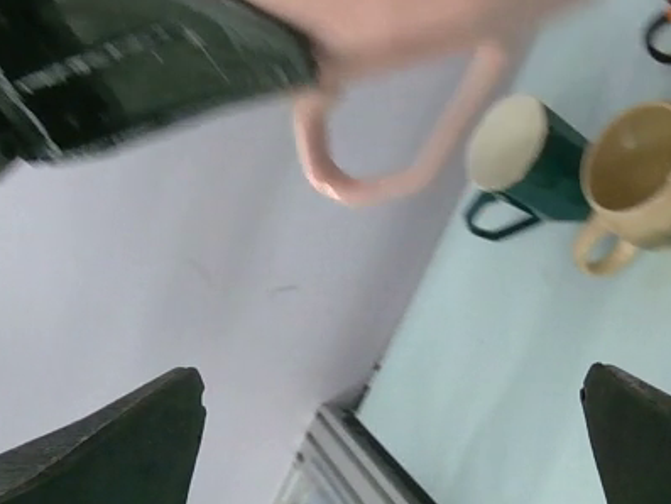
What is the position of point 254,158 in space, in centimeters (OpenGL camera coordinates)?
(-8.2, 9.6, -70.7)

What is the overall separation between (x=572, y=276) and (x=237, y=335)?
0.38m

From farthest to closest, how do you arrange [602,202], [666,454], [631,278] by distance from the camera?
[631,278]
[602,202]
[666,454]

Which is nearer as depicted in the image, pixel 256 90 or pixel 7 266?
pixel 256 90

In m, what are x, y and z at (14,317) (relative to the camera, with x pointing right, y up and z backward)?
(-0.304, -0.063, -0.653)

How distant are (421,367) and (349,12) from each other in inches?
22.27

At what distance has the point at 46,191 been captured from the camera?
0.64m

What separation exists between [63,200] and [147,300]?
0.423ft

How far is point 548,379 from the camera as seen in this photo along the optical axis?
546 mm

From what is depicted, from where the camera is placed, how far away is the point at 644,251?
510 mm

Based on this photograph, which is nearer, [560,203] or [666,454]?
[666,454]

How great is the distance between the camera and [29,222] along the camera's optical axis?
63.6cm

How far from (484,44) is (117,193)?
1.796 feet

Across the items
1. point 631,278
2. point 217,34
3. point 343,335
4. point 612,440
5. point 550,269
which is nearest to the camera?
point 612,440

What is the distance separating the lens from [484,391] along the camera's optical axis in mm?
604

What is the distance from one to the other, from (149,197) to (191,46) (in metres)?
0.52

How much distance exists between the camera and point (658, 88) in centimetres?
55.6

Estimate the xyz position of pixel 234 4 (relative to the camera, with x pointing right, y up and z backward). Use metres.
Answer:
(-0.024, 0.059, -0.166)

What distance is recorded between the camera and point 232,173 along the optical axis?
70.3 cm

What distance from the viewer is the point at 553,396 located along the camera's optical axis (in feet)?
1.76

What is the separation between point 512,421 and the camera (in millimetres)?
563

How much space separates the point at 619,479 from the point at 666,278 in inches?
16.41

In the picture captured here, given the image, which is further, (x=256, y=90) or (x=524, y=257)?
(x=524, y=257)
